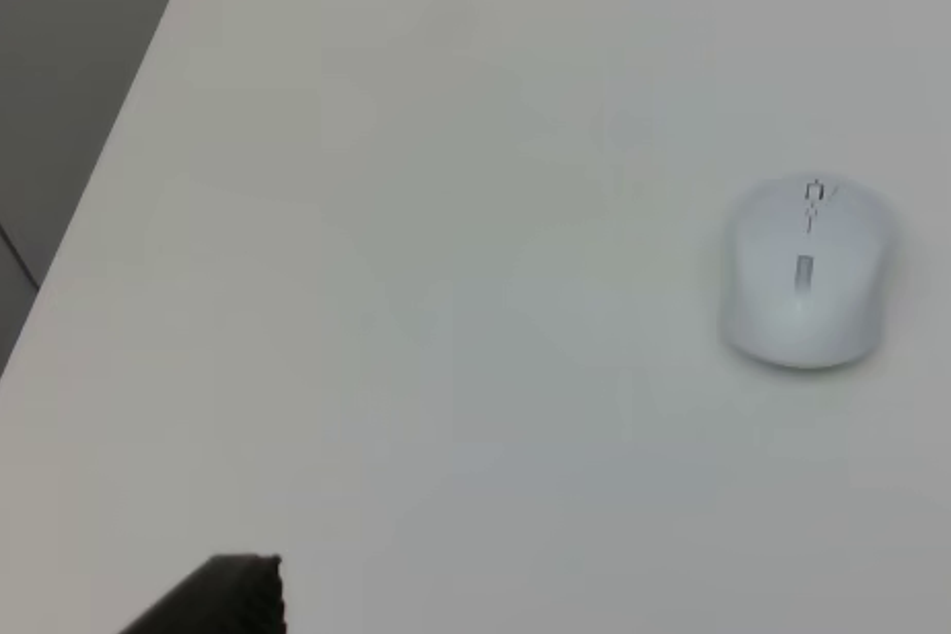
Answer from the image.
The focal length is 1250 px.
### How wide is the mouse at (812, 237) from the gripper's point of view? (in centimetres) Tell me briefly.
Looks like 6.0 cm.

